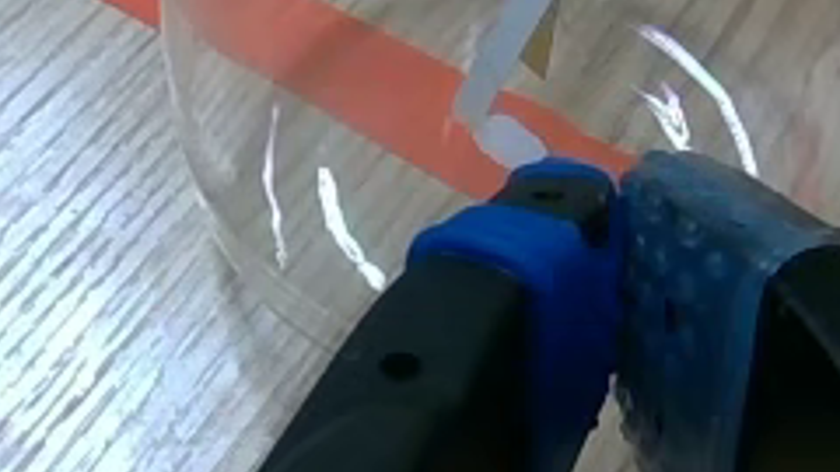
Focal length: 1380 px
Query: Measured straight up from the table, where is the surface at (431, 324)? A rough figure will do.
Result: 8cm
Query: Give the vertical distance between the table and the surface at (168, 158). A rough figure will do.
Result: 0cm
